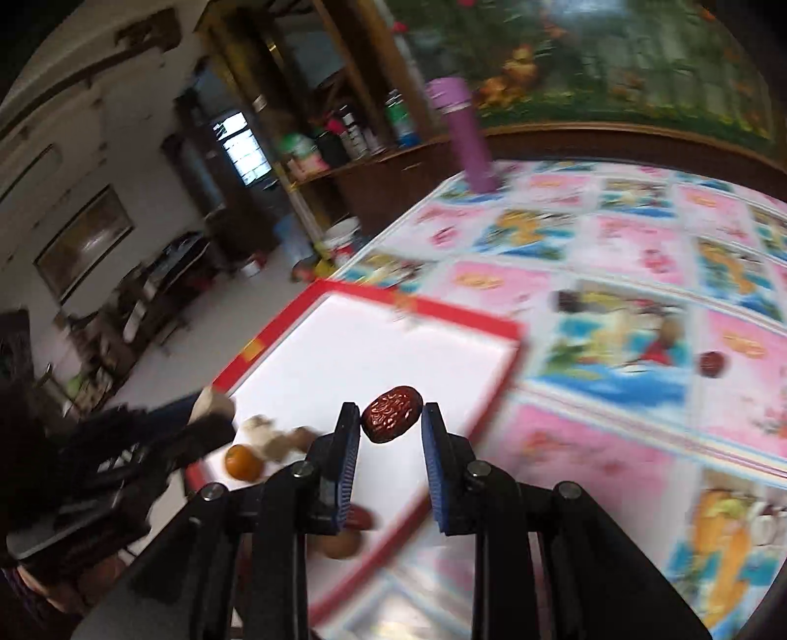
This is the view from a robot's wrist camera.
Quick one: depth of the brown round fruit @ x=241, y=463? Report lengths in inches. Relative to the camera, the brown round fruit @ x=241, y=463 sits at a depth of 8.2 inches.
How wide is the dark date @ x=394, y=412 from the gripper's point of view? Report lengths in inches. Width-wise, the dark date @ x=394, y=412 comes in at 0.7 inches.
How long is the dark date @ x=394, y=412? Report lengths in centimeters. End to end, the dark date @ x=394, y=412 spans about 2.7 centimeters.
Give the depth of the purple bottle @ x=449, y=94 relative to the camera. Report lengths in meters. The purple bottle @ x=449, y=94 lies at roughly 0.370 meters from the camera.
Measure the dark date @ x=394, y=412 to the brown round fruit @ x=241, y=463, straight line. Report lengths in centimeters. The dark date @ x=394, y=412 and the brown round fruit @ x=241, y=463 sit about 16.8 centimeters from each other.
